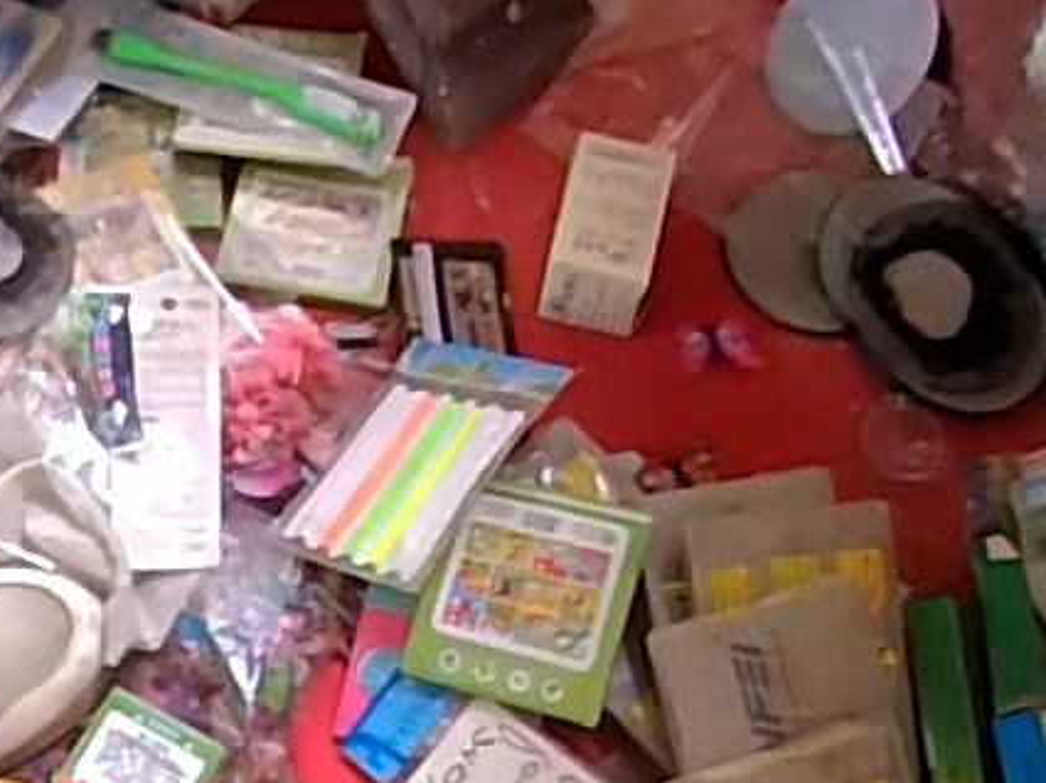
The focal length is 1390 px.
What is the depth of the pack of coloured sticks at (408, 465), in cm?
64.3
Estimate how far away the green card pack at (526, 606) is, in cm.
60.7
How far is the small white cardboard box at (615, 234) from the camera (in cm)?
70.3
